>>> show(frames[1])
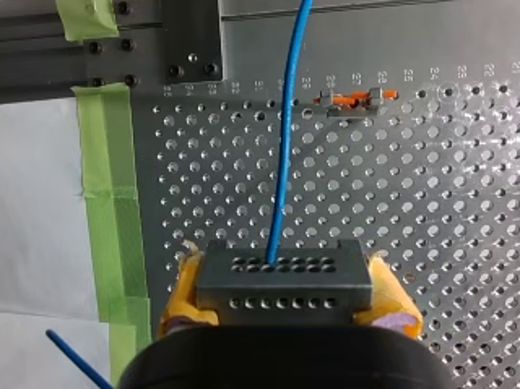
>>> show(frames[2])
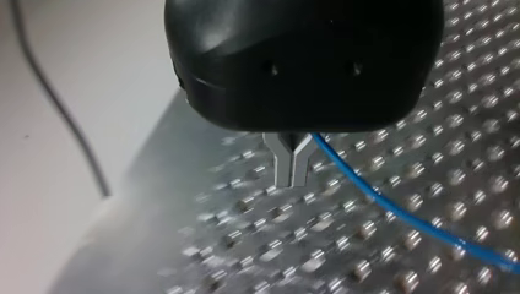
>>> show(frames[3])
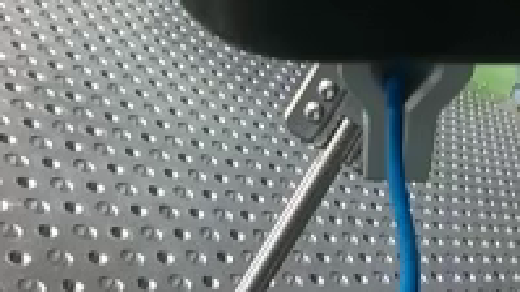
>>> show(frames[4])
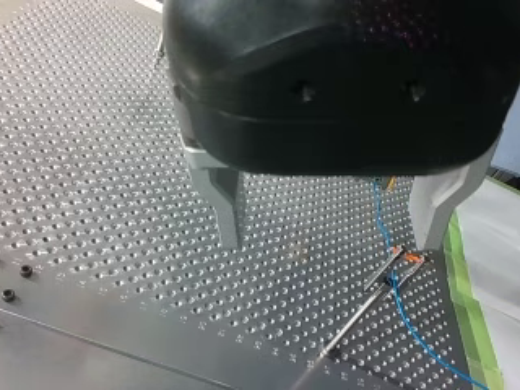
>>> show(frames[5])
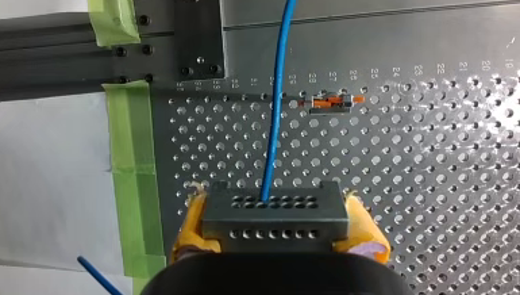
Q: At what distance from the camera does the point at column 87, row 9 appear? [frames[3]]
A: About 19.3 inches
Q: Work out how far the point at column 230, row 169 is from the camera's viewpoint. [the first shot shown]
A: About 16.6 inches
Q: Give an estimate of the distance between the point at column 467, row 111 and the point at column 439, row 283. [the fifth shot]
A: About 6.8 inches
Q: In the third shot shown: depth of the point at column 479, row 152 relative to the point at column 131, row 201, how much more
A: About 11.0 inches
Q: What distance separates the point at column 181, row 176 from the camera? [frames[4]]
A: About 25.6 inches
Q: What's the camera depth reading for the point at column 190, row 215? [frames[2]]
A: About 7.5 inches
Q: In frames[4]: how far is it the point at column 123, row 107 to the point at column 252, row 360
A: About 16.0 inches
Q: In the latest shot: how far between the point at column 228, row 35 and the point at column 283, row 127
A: About 4.3 inches
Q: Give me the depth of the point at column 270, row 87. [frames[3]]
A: About 20.5 inches
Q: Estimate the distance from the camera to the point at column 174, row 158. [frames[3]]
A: About 15.1 inches
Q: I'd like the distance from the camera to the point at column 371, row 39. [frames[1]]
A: About 15.3 inches
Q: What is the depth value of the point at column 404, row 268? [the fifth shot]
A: About 16.1 inches
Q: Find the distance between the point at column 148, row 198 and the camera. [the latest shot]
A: About 17.8 inches
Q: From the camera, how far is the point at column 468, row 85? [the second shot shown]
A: About 9.2 inches
